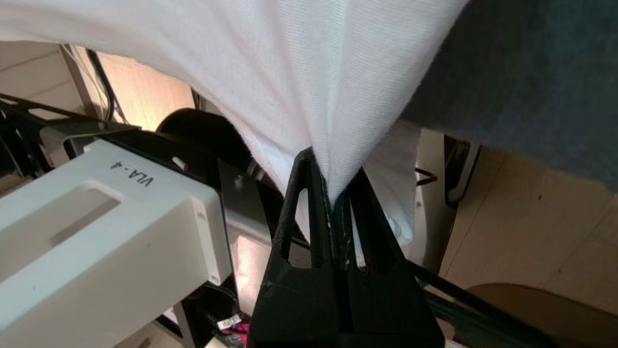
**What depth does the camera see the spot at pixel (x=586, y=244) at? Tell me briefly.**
The camera is 0.796m from the spot at pixel (x=586, y=244).

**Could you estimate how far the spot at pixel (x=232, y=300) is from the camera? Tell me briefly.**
Roughly 0.438m from the viewpoint.

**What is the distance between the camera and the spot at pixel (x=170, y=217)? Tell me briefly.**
It's roughly 0.327m from the lens.

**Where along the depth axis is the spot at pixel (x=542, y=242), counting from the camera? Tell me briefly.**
That's 0.845m.

